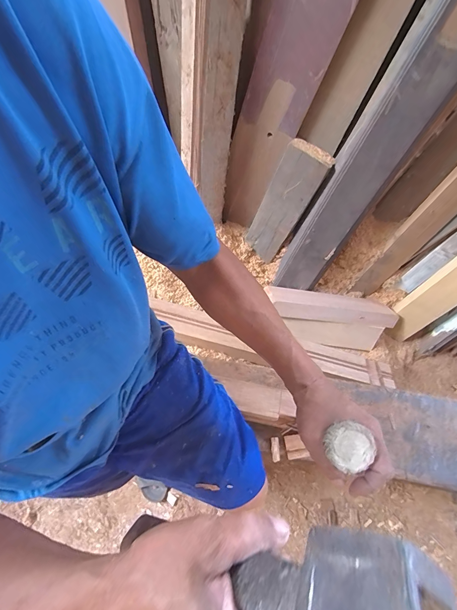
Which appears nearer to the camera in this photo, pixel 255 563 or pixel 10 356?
pixel 255 563

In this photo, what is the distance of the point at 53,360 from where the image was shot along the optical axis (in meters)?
0.315

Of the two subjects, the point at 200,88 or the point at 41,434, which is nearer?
the point at 41,434

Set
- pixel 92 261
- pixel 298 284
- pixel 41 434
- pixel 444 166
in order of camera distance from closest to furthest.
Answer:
1. pixel 92 261
2. pixel 41 434
3. pixel 444 166
4. pixel 298 284

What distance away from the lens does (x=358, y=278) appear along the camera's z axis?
1071 millimetres

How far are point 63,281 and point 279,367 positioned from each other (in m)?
0.261

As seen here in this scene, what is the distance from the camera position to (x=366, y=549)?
0.452 feet

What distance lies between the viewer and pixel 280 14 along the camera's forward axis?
609mm

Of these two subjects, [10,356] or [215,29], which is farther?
[215,29]

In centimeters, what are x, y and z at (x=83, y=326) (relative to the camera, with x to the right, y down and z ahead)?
(-15.1, 2.2, 31.2)

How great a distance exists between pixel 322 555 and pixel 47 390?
301 millimetres

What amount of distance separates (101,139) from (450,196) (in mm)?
932

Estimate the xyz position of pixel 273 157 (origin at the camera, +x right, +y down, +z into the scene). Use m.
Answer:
(0.124, -0.406, 0.831)

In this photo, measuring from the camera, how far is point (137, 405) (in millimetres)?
450

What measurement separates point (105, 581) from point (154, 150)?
0.313 metres

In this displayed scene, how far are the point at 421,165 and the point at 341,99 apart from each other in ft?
0.950

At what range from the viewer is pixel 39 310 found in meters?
0.272

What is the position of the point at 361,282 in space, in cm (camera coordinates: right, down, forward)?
(47.5, -7.9, 107.3)

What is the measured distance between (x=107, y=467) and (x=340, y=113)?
914 millimetres

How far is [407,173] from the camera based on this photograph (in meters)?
0.827

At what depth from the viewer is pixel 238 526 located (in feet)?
0.649

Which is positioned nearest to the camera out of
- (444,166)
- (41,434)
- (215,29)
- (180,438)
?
(41,434)

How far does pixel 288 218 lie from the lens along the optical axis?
35.67 inches
